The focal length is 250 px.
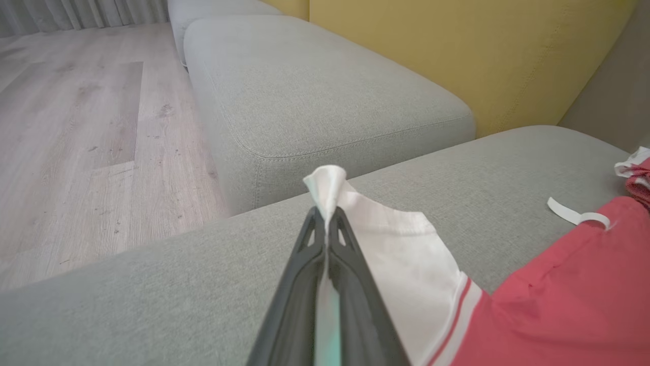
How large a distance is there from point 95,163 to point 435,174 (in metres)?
1.073

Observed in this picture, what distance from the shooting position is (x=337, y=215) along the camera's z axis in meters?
0.099

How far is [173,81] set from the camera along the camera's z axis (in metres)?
1.387

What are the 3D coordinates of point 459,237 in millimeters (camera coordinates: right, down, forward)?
(124, 40, 225)

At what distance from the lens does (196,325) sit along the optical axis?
0.164 m

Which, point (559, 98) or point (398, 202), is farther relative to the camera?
point (559, 98)

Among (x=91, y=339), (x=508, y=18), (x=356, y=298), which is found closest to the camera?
(x=356, y=298)

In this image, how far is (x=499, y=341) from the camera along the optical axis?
0.485 feet

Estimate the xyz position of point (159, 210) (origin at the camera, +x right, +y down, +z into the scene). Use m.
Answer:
(-0.478, 0.050, 0.710)

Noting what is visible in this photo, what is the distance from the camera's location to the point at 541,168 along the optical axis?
12.90 inches

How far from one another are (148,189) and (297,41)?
64.4cm

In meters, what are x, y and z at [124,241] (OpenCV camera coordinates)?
(-0.523, 0.126, 0.633)

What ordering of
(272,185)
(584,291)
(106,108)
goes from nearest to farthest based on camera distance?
(584,291), (272,185), (106,108)

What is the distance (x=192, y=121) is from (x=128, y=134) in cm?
24.7

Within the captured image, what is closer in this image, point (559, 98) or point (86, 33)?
point (559, 98)

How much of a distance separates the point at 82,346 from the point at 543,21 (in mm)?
784

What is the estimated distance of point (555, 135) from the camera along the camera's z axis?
446 mm

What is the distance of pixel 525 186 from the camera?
29.0 cm

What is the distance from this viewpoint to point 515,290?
0.575 ft

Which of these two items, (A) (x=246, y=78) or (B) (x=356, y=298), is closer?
(B) (x=356, y=298)

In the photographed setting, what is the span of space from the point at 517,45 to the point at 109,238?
1.068m

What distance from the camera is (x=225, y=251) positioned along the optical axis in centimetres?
21.5

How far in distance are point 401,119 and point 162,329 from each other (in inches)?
18.29
